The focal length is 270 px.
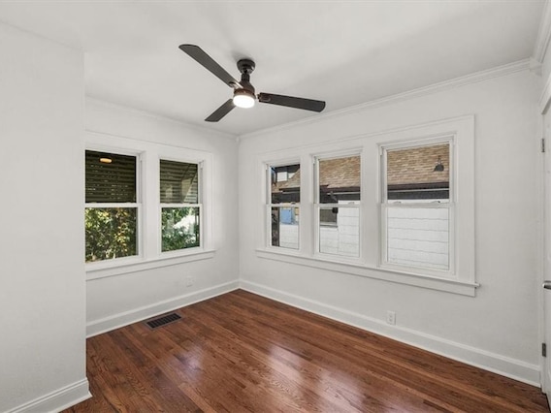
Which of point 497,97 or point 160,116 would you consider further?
point 160,116

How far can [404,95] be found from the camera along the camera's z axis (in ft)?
9.28

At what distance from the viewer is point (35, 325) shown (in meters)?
1.83

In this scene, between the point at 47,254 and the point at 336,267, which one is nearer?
the point at 47,254

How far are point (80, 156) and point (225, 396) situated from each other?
216 centimetres

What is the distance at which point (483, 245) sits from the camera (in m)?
2.42

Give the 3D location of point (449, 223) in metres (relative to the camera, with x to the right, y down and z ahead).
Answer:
(1.74, 0.17, 2.68)

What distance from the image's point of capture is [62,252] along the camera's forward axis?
196cm

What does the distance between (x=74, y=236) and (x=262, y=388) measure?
1.89 metres

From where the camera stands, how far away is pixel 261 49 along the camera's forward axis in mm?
2044

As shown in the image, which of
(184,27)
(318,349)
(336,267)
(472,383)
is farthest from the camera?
(336,267)

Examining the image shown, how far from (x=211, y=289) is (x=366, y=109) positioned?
336 cm

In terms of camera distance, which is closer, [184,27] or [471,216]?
[184,27]

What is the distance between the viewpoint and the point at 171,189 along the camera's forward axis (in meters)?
3.85

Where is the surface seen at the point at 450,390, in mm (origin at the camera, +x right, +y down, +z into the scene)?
(1379, 1449, 2118)

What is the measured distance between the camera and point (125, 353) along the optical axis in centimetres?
262

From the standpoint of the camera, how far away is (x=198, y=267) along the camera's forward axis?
405 centimetres

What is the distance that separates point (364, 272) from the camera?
3.15m

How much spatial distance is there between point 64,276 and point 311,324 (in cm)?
256

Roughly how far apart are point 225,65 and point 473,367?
3433 millimetres

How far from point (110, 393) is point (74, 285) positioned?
896mm

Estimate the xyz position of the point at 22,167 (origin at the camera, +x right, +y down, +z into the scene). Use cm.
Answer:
(-171, -26, 179)

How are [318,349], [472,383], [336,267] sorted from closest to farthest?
[472,383] < [318,349] < [336,267]
